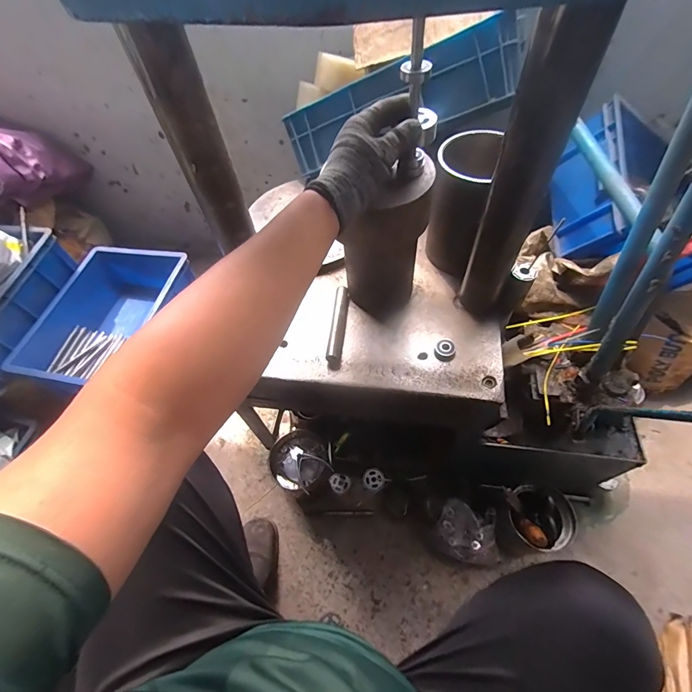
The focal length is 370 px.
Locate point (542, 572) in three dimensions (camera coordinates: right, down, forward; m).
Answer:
(0.219, 0.252, 0.410)

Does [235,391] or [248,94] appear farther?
[248,94]

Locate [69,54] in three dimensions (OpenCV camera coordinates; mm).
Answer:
(-677, -715, 901)

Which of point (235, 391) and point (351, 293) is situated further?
point (351, 293)

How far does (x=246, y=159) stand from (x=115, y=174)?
0.461 meters

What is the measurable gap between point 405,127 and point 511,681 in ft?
1.915

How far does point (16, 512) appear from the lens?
200 mm

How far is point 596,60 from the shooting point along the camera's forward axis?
32.6 centimetres

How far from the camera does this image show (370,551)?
815 mm

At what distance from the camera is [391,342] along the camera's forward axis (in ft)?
1.938

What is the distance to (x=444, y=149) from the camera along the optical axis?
0.553 metres

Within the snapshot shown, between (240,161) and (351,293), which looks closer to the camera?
(351,293)

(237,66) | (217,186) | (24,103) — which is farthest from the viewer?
(24,103)

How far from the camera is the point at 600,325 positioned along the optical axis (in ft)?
1.827

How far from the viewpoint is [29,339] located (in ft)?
2.850

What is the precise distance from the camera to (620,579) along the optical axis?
2.505 feet

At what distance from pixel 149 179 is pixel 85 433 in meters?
1.227

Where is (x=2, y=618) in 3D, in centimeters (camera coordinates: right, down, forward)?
(-16.6, 13.1, 17.7)

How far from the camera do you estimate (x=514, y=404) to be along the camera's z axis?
676 mm

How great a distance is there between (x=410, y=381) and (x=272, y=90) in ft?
2.745

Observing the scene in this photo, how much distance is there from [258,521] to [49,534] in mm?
709

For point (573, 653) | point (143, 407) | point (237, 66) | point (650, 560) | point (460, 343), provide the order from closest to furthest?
point (143, 407) → point (573, 653) → point (460, 343) → point (650, 560) → point (237, 66)

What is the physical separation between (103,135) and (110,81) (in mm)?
170
